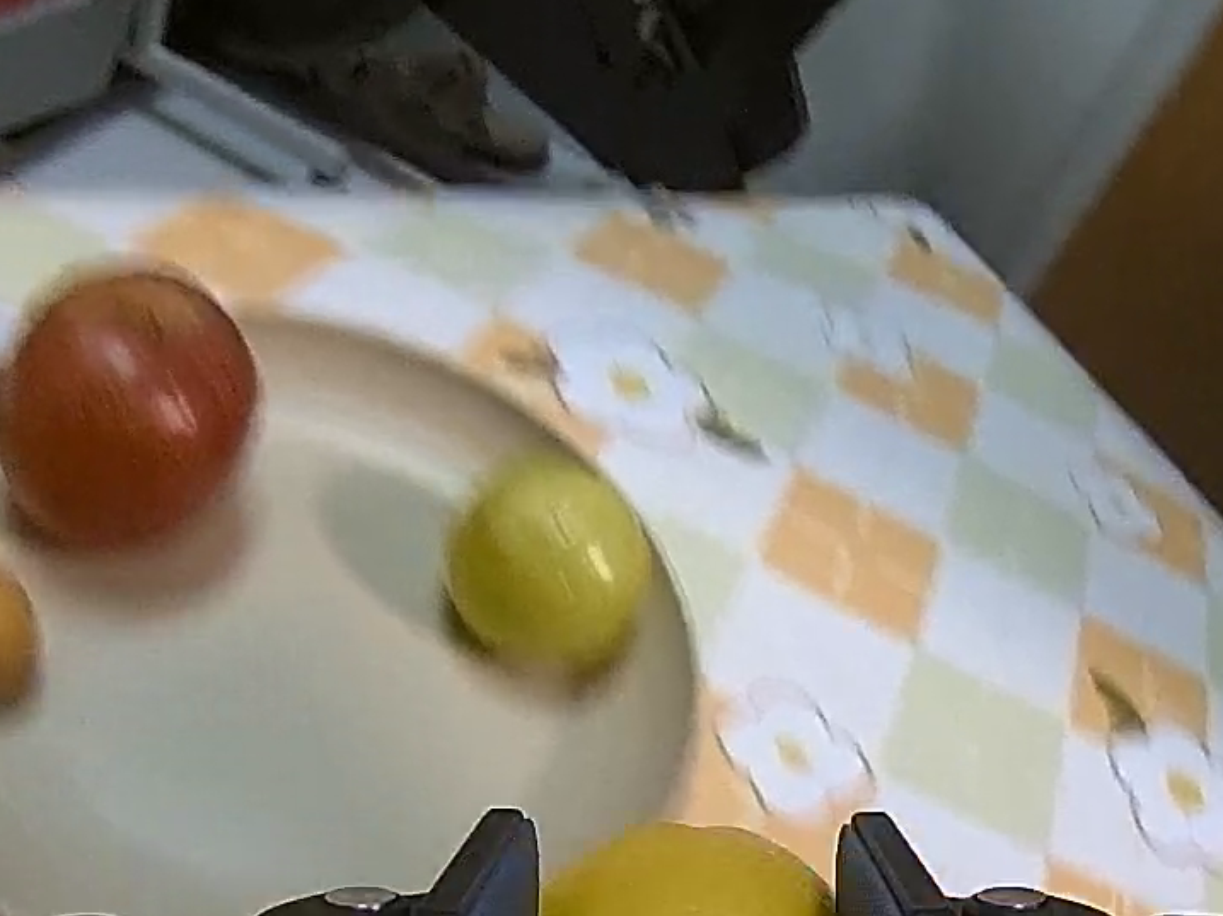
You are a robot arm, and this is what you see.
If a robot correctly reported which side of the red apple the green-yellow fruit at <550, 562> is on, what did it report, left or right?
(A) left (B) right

B

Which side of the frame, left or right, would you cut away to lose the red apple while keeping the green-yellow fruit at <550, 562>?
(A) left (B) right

A

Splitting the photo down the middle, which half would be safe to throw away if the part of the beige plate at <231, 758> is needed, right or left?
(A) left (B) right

B

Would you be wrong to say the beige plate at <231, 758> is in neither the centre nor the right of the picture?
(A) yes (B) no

B

